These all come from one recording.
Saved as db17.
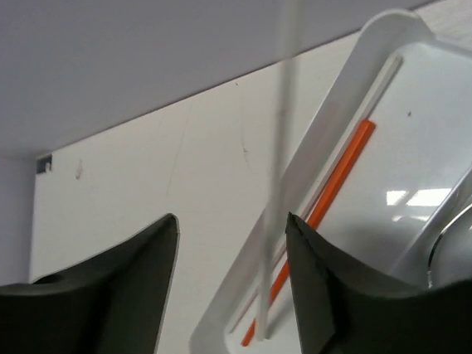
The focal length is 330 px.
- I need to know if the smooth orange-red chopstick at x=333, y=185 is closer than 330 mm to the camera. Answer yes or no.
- Yes
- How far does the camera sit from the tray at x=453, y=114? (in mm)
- It's 162 mm away.
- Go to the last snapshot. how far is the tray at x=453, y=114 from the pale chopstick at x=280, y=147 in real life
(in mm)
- Best guess: 114 mm.
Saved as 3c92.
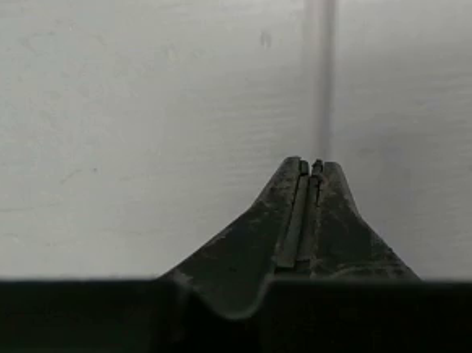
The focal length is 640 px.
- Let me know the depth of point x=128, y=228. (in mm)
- The camera is 267 mm from point x=128, y=228.
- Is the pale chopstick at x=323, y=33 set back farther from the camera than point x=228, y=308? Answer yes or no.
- Yes
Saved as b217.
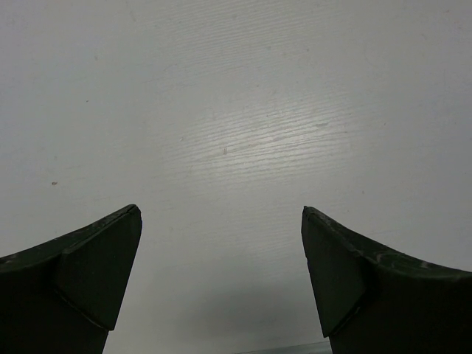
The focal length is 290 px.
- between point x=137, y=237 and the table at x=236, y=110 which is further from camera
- That's the table at x=236, y=110.
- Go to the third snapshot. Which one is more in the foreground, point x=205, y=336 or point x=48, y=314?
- Point x=48, y=314 is the nearer one.
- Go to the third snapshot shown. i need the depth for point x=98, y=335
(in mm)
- 103 mm from the camera.
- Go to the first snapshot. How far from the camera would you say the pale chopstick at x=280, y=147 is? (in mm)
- 245 mm or so.
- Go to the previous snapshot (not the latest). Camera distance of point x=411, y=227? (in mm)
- The camera is 242 mm from point x=411, y=227.
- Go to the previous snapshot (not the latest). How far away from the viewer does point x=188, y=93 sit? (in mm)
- Point x=188, y=93 sits about 246 mm away.
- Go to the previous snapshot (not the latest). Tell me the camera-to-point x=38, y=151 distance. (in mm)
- That's 265 mm.
